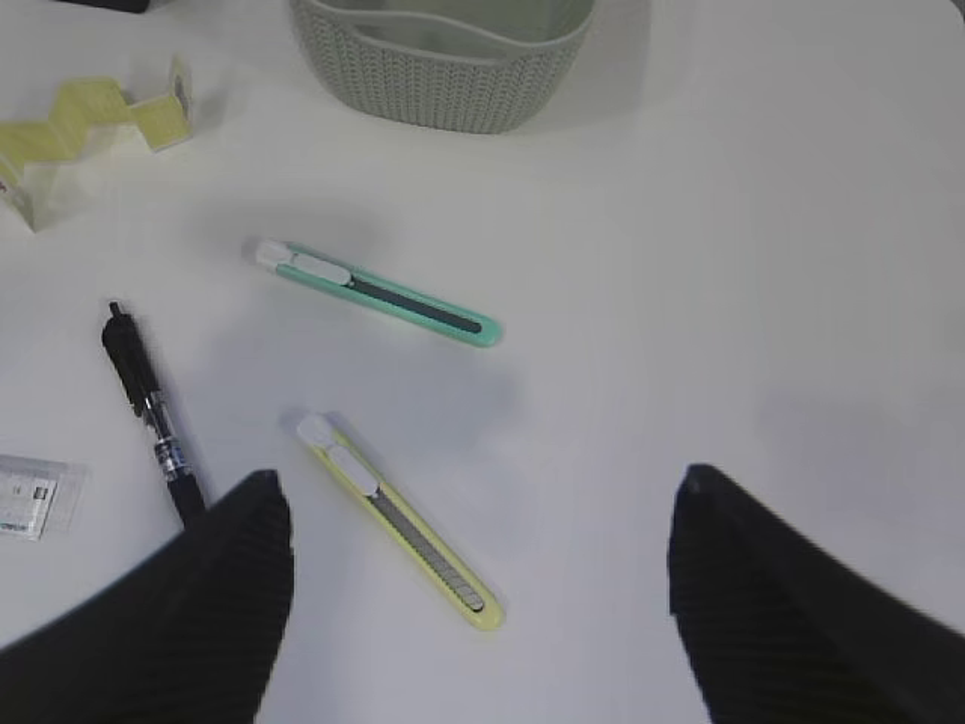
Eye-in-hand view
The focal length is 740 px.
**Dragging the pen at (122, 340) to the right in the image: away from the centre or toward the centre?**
toward the centre

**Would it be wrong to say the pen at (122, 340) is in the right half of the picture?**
yes

